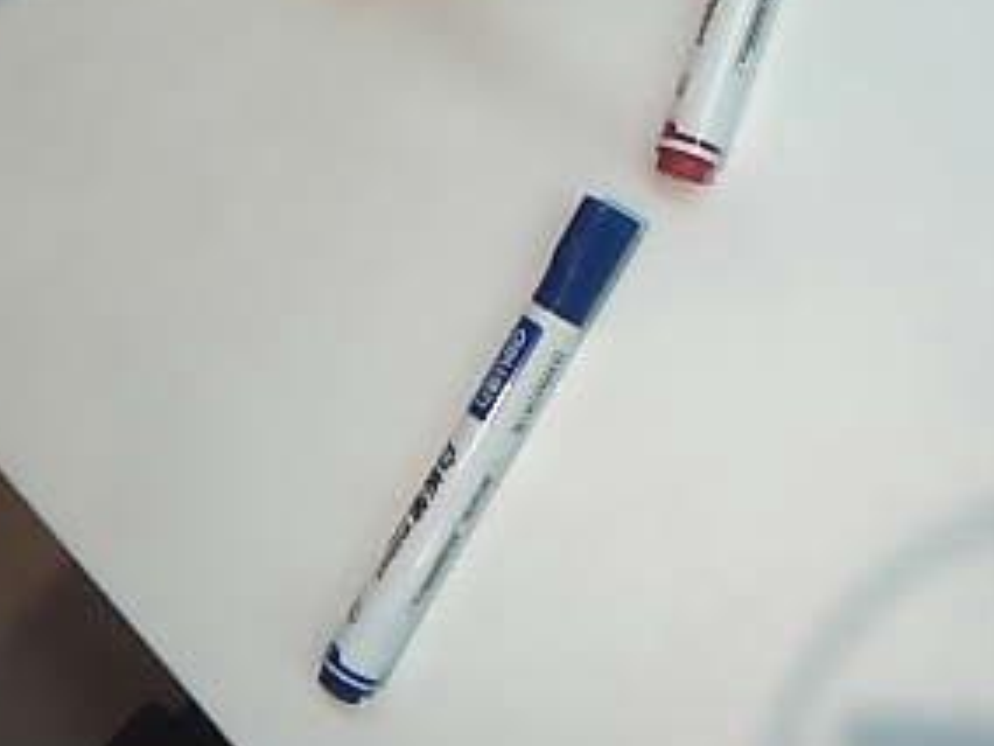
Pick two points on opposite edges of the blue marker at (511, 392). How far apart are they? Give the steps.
True size: about 14.4 cm
Edges: (339, 698), (617, 207)
Size in the image = sqrt((617 - 339)^2 + (698 - 207)^2) = 564 px
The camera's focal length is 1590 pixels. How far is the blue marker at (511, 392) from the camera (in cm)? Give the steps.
Depth = focal length * true size / size in the image = 1590 * 14.4 / 564 = 40.6 cm
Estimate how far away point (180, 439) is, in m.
0.447
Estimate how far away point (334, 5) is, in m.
0.450
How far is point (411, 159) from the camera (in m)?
0.435
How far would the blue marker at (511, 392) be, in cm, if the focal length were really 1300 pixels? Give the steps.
Depth = focal length * true size / size in the image = 1300 * 14.4 / 564 = 33.2 cm
